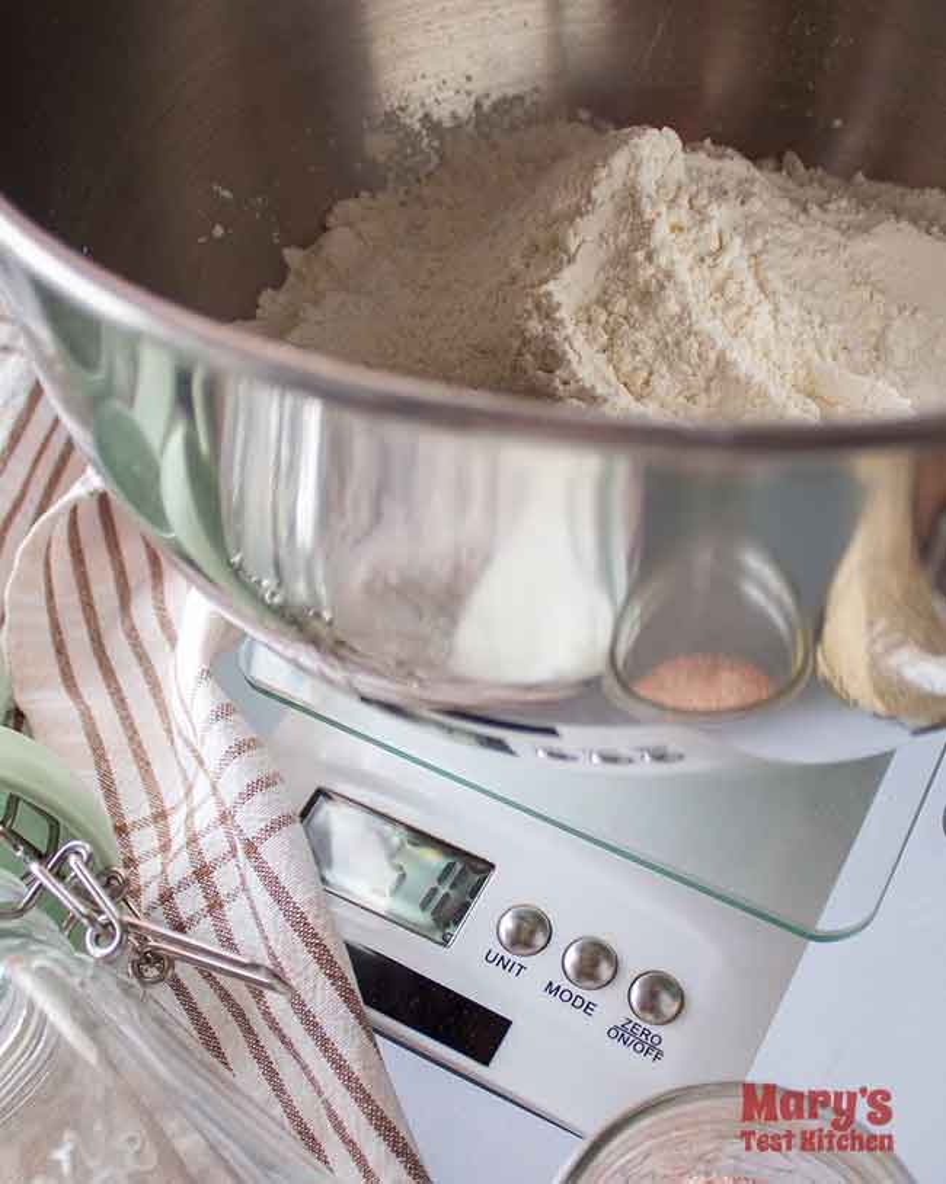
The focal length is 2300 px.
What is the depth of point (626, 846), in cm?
59.6
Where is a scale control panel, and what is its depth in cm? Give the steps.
Position in the image: (533, 948)
Endpoints: (275, 747), (751, 1053)
Span in pixels = √((751 − 275)² + (1053 − 747)²) = 566 px
True span ≈ 14.6 cm
Depth = focal length × true span ÷ span in pixels = 2300 × 14.6 ÷ 566 = 59.3 cm
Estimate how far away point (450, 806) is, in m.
0.613
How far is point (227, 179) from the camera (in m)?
0.686
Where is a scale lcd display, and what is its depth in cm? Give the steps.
Position in the image: (393, 867)
Endpoints: (303, 816), (469, 909)
Span in pixels = √((469 − 303)² + (909 − 816)²) = 190 px
True span ≈ 5.0 cm
Depth = focal length × true span ÷ span in pixels = 2300 × 5.0 ÷ 190 = 60.5 cm
